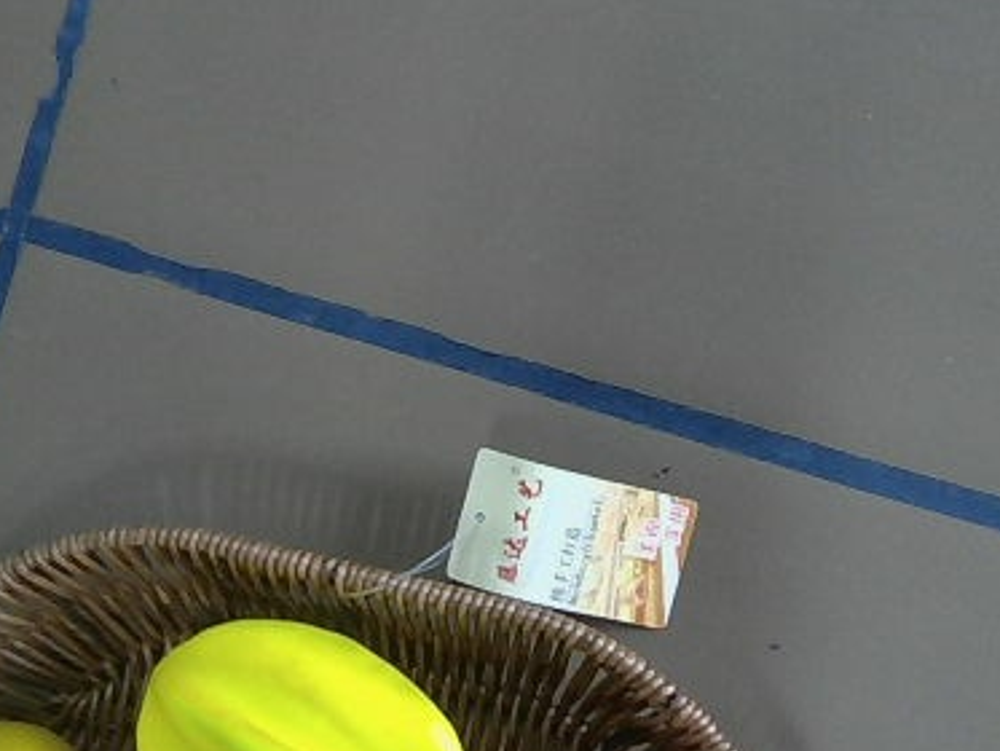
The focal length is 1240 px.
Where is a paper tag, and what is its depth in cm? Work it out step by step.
Pixel: (550, 537)
Edge pixels: (461, 513), (679, 568)
Size in pixels = √((679 − 461)² + (568 − 513)²) = 225 px
Physical size ≈ 7.1 cm
Depth = focal length × physical size ÷ size in pixels = 1240 × 7.1 ÷ 225 = 39.1 cm
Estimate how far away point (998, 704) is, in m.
0.380
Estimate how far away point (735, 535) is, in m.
0.394
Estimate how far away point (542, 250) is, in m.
0.407
